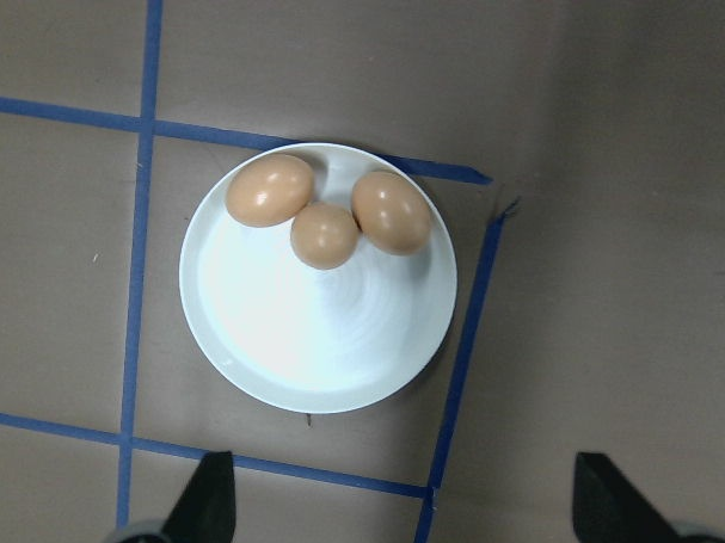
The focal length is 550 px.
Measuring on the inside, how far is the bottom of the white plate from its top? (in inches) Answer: ~0.5 inches.
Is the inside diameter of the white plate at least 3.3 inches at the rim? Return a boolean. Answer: True
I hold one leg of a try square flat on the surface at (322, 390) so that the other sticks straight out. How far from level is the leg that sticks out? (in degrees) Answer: ~78 degrees.
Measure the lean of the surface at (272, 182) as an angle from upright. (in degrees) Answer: ~71 degrees.
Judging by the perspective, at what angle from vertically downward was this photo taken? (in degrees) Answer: ~13 degrees.
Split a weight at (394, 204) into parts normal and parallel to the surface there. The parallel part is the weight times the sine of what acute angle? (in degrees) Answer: ~17 degrees.
